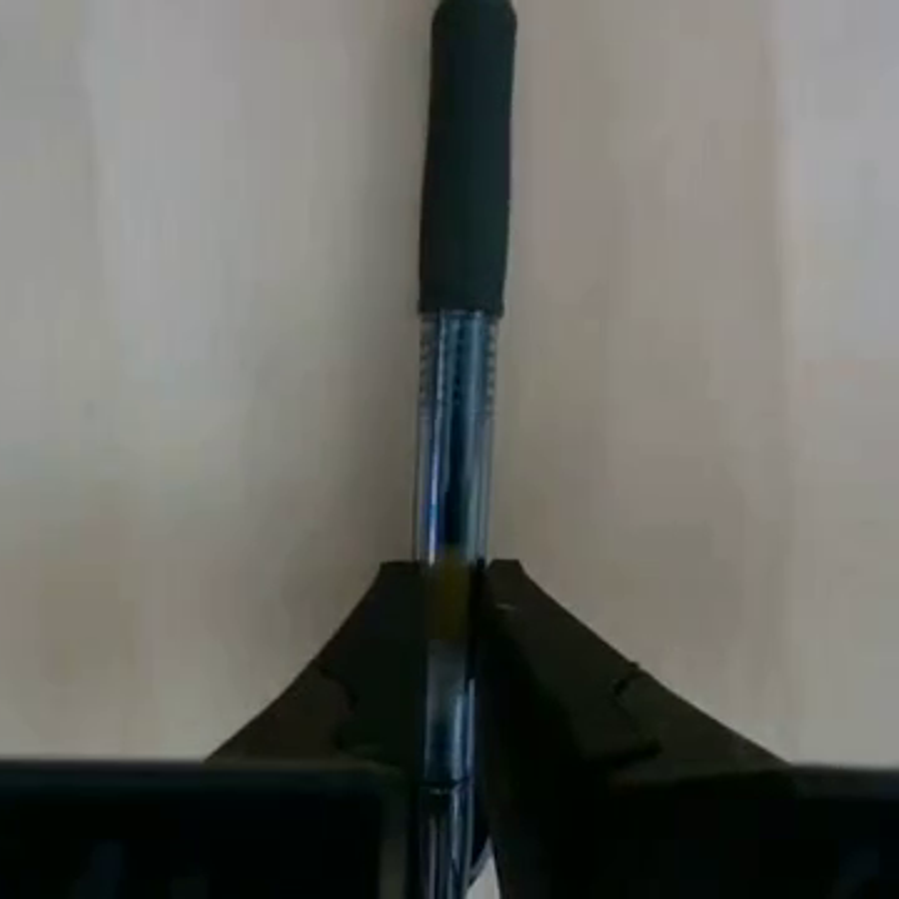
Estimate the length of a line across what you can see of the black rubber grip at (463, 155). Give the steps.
Real span ≈ 1.0 cm
Edges: (428, 154), (511, 157)
Span in the image = √((511 - 428)² + (157 - 154)²) = 83 px
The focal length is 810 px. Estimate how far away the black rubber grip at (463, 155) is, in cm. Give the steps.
Distance = focal length × real span / span in the image = 810 × 1.0 / 83 = 9.8 cm
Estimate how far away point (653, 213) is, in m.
0.106
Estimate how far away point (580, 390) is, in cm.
10.9
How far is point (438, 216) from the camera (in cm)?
10.3
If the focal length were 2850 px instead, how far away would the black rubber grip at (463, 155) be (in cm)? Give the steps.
Distance = focal length × real span / span in the image = 2850 × 1.0 / 83 = 34.3 cm
